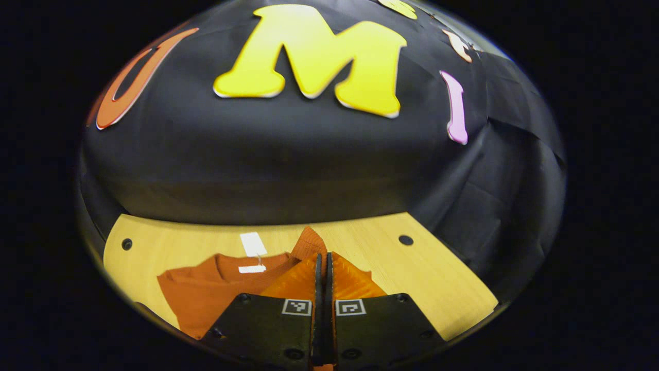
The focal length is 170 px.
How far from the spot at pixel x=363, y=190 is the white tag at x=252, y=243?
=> 30.4 cm
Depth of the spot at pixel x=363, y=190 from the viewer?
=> 39.9 cm
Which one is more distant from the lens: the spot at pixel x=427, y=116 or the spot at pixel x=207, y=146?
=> the spot at pixel x=427, y=116
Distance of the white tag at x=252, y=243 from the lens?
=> 33.5 cm
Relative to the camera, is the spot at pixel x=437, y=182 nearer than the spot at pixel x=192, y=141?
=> no
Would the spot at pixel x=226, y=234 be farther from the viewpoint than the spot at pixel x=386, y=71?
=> yes
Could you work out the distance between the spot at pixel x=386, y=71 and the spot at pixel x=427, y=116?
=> 16.7 cm
